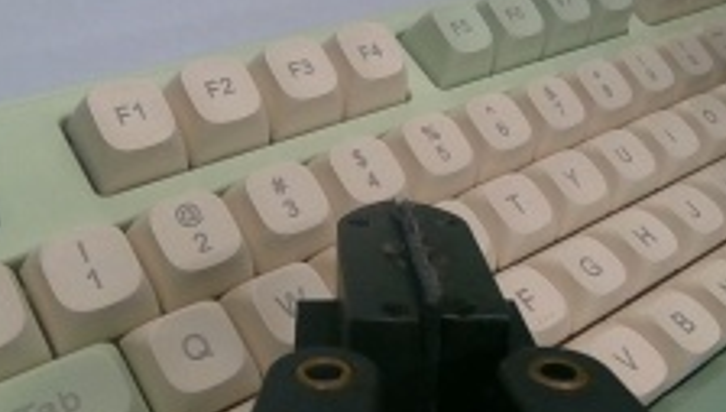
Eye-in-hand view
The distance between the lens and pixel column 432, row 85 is 174 millimetres.
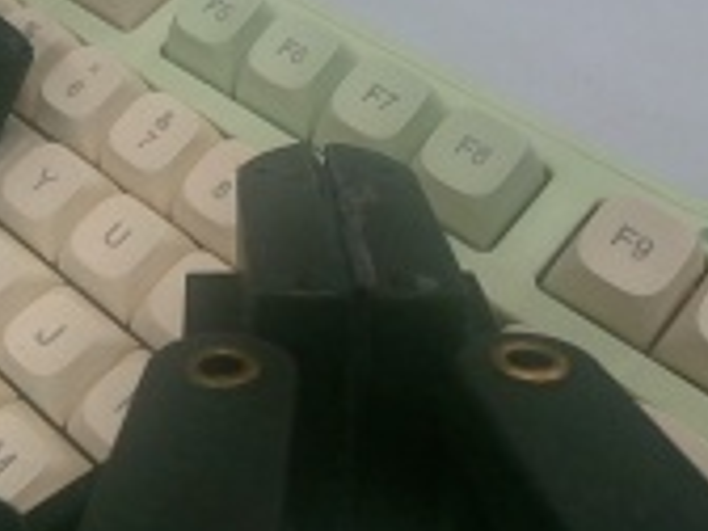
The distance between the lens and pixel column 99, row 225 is 150 millimetres.
